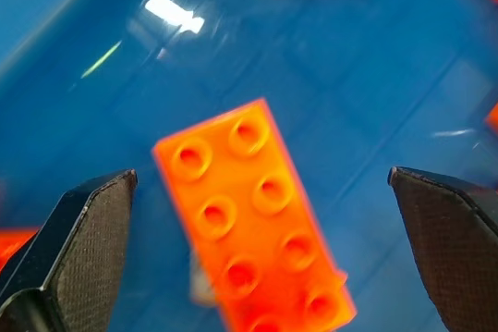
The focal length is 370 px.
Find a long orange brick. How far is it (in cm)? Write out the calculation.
Position in the image: (254, 244)
Endpoints: (200, 266), (312, 214)
Span in pixels = sqrt((312 - 200)^2 + (266 - 214)^2) = 123 px
Actual span ≈ 3.0 cm
Depth = focal length * actual span / span in pixels = 370 * 3.0 / 123 = 9.0 cm
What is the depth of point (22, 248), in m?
0.07
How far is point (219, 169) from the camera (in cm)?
8.9
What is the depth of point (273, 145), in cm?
9.1
